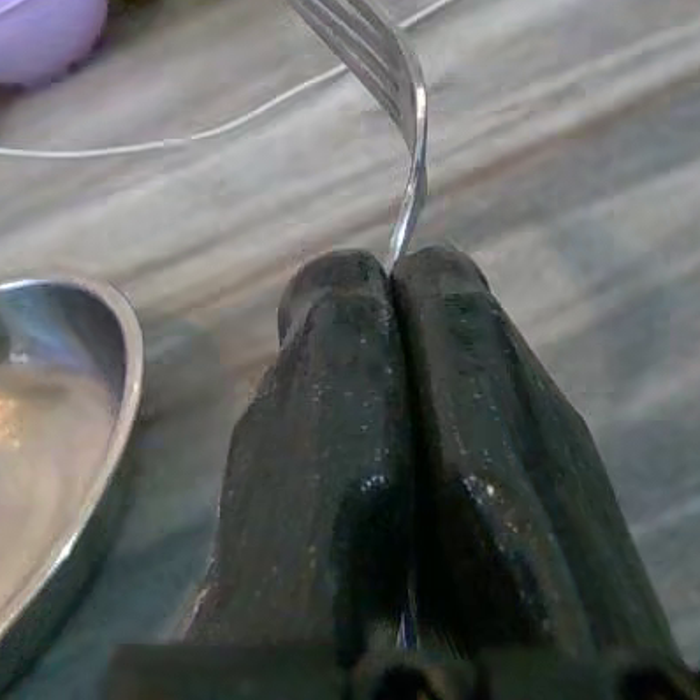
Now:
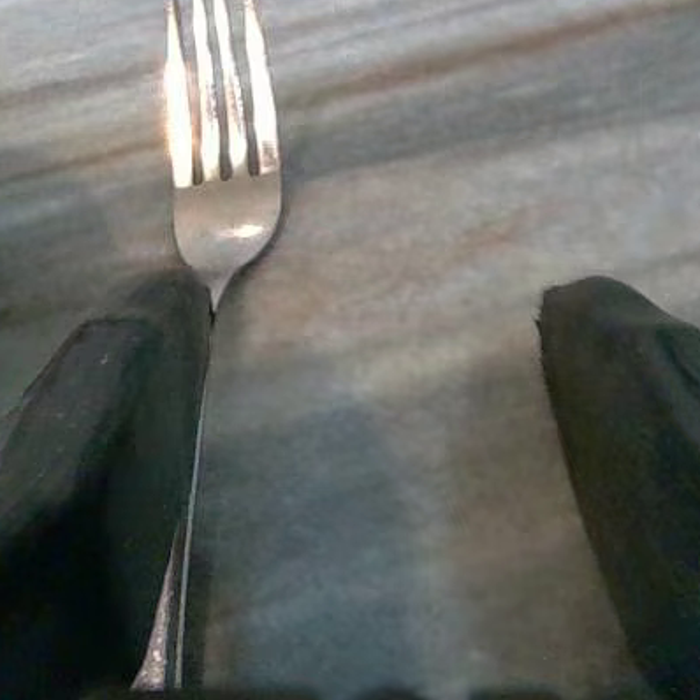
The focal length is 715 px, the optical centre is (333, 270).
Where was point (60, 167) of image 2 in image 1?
[172, 316]
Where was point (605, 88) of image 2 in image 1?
[532, 195]
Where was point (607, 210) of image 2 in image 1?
[543, 271]
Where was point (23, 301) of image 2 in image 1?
[169, 403]
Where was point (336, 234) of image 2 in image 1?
hidden
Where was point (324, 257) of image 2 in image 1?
hidden
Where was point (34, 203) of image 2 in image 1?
[159, 342]
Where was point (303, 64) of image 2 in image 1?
[327, 216]
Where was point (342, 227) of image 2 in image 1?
hidden
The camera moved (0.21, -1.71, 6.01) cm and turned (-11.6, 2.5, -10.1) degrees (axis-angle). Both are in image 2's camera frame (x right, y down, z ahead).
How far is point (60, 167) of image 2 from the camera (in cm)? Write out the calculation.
Match in image 1: (172, 316)
Lens distortion: small
With the camera's turn undone = (172, 316) rotated by (11.6, -2.5, 10.1) degrees = (144, 138)
Shift in x = 144 - 60 = 84 px
Pixels from centre = 144 - 333 = -189 px
Depth = (focal length · move right - pixels from centre · move ahead) / shift = (715 · 0.21 - (-189) · 6.01) / 84 = (150.15 - (-1135.89)) / 84 = 1286.04 / 84 = 15.3 cm
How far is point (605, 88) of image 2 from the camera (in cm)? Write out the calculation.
Match in image 1: (532, 195)
Lens distortion: small
With the camera's turn undone = (532, 195) rotated by (11.6, -2.5, 10.1) degrees = (529, 81)
Shift in x = 529 - 605 = -76 px
Pixels from centre = 529 - 333 = 196 px
Depth = (focal length · move right - pixels from centre · move ahead) / shift = (715 · 0.21 - 196 · 6.01) / (-76) = (150.15 - 1177.96) / (-76) = -1027.81 / (-76) = 13.5 cm
